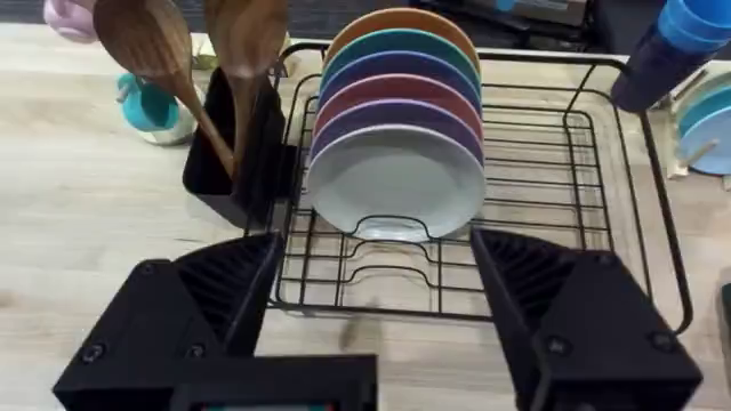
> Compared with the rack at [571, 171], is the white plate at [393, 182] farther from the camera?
no
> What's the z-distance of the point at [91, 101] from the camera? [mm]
567 mm, roughly.
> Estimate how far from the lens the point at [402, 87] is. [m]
It's roughly 0.364 m from the lens.
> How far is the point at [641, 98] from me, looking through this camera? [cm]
Depth: 52.3 cm.
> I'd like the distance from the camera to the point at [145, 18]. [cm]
Roughly 34.8 cm from the viewpoint.
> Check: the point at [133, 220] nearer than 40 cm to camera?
no
